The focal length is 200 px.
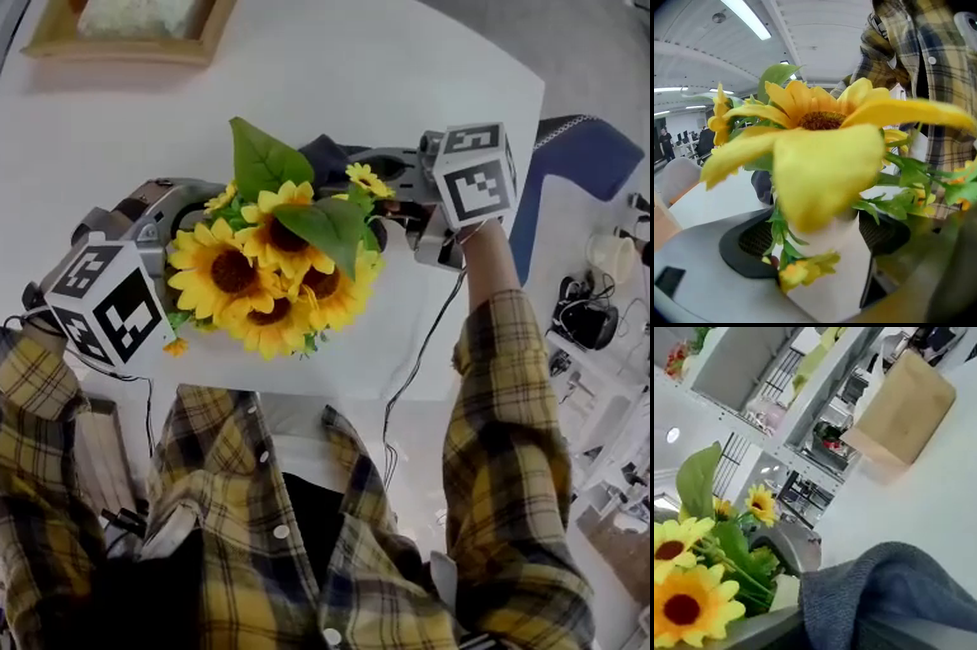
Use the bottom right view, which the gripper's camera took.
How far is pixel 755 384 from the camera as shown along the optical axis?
120.1 cm

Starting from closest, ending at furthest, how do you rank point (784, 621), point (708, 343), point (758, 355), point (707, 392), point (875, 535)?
point (784, 621), point (875, 535), point (708, 343), point (707, 392), point (758, 355)

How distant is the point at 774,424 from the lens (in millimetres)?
723

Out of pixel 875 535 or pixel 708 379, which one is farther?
pixel 708 379

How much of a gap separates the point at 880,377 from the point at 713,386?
830 mm

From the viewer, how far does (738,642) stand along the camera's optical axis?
0.202 ft

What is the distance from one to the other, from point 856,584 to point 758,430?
0.699 meters

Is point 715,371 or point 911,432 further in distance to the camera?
point 715,371

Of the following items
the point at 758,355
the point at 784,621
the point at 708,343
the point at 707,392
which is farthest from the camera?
the point at 758,355

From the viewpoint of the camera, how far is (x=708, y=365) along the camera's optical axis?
0.683m

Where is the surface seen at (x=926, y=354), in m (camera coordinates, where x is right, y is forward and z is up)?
(0.504, 0.773, 0.640)

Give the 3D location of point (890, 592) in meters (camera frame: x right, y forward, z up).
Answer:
(0.037, 0.089, -0.052)

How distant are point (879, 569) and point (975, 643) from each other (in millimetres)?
54

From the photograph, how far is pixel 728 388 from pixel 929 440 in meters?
1.044

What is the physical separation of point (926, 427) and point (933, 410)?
2.3 cm

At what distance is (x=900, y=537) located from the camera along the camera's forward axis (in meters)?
0.167

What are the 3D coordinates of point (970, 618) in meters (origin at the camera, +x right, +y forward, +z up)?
(0.077, 0.071, -0.064)

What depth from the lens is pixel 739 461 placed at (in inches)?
286.02

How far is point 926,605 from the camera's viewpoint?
8.3 centimetres

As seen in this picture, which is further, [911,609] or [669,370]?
[669,370]

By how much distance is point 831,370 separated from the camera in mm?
645

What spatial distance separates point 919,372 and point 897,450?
0.094 m

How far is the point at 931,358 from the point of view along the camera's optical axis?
29.80 inches
